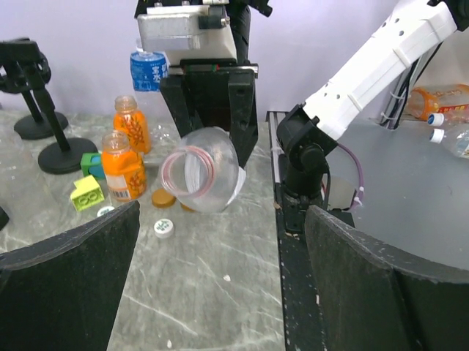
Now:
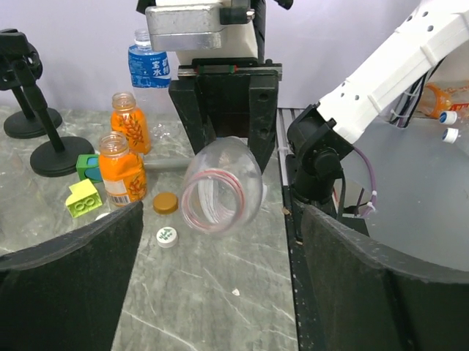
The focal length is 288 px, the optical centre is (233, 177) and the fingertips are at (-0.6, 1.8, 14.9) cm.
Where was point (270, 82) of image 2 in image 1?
[246, 79]
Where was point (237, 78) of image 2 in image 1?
[218, 76]
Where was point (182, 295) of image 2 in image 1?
[176, 280]
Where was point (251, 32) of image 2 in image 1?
[229, 36]
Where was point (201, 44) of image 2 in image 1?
[183, 45]
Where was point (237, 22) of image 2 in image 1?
[213, 27]
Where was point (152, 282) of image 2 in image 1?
[149, 269]
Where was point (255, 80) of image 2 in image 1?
[233, 77]
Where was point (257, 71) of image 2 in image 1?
[235, 69]
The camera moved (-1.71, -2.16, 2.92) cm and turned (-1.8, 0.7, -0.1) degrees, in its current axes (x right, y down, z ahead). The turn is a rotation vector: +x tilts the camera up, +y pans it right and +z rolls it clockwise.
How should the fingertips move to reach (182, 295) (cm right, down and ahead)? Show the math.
In image 1: (176, 280)
Lens distortion: small
Without the rotation = (176, 280) rotated by (1.8, -0.7, 0.1) degrees = (173, 270)
Disparity in y = 270 − 295 = -25 px
Pixels from centre = 270 − 177 = 93 px
Depth = (focal length × move down − pixels from centre × move ahead) ÷ disparity = (288 × (-2.16) − 93 × 2.92) ÷ (-25) = (-622.08 − 271.56) ÷ (-25) = -893.64 ÷ (-25) = 35.7 cm
Right of the camera ≈ -6.4 cm
Down from the camera ≈ 14.9 cm
Offset = (right, down, depth) − fingertips = (-6.4, 14.9, 35.7) − (-0.6, 1.8, 14.9) = (-5.8, 13.1, 20.8) cm
Between the fingers? no
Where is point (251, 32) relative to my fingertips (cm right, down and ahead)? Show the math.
In image 1: (229, 36)
Lens distortion: small
Without the rotation = (229, 36) rotated by (1.8, -0.7, 0.1) degrees = (226, 25)
Disparity in x = 226 − 251 = -25 px
Pixels from centre = 226 − 233 = -7 px
Depth = (focal length × move right − pixels from centre × move ahead) ÷ disparity = (288 × (-1.71) − (-7) × 2.92) ÷ (-25) = (-492.48 − (-20.44)) ÷ (-25) = -472.04 ÷ (-25) = 18.9 cm
Right of the camera = (x − centre x) × depth ÷ focal length = (251 − 233) × 18.9 ÷ 288 = 1.2 cm
Down from the camera = (y − centre y) × depth ÷ focal length = (32 − 177) × 18.9 ÷ 288 = -9.5 cm
Offset = (right, down, depth) − fingertips = (1.2, -9.5, 18.9) − (-0.6, 1.8, 14.9) = (1.8, -11.3, 4.0) cm
Between the fingers? no
